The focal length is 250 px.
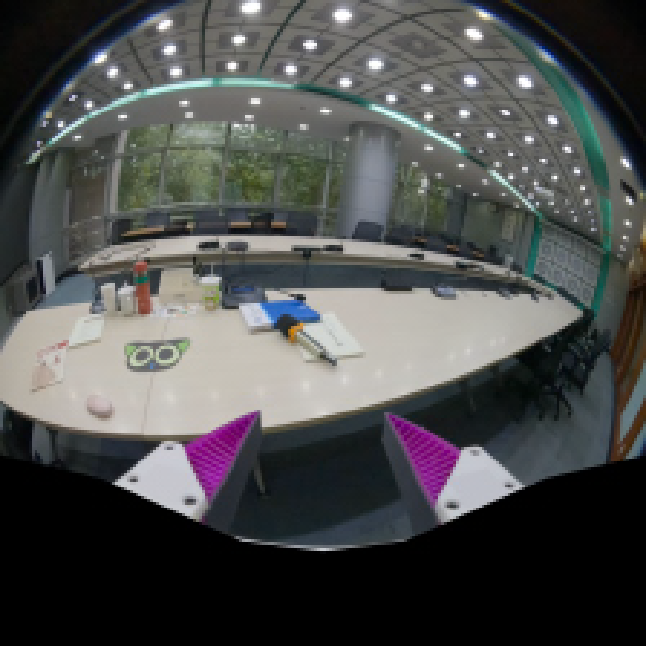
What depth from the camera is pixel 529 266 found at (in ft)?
21.302

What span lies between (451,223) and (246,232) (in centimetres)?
779.0

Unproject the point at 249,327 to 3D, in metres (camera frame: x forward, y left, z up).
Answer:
(0.877, 0.264, -0.018)

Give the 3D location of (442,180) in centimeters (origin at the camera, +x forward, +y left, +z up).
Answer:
(658.5, -388.4, 462.5)

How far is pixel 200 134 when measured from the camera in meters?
3.682

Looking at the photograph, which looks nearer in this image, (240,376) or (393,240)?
(240,376)

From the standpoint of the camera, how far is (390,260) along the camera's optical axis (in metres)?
2.611

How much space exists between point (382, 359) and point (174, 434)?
0.677 meters

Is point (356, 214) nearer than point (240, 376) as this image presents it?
No

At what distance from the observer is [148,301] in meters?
0.862

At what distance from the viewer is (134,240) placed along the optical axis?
2.881 meters

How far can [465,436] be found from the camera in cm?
143.2

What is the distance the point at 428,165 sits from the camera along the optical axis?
554.8 centimetres

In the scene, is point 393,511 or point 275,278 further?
point 275,278

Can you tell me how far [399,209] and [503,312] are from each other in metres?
6.079

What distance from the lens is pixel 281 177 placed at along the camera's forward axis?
5.048 metres

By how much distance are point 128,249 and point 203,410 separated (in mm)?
2376

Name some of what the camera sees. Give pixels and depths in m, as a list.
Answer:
- column [373, 180]: 3.916 m
- long beige table [434, 347]: 0.970 m
